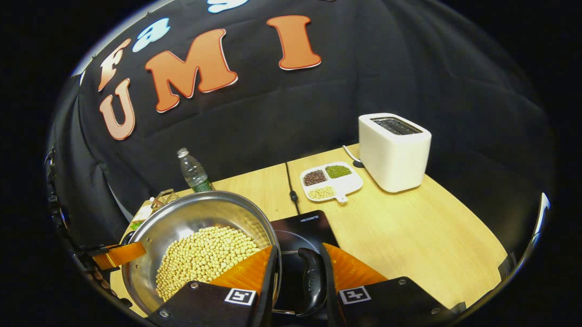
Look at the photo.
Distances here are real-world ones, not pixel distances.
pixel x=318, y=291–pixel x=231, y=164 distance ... 71 centimetres
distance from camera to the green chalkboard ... no green chalkboard visible
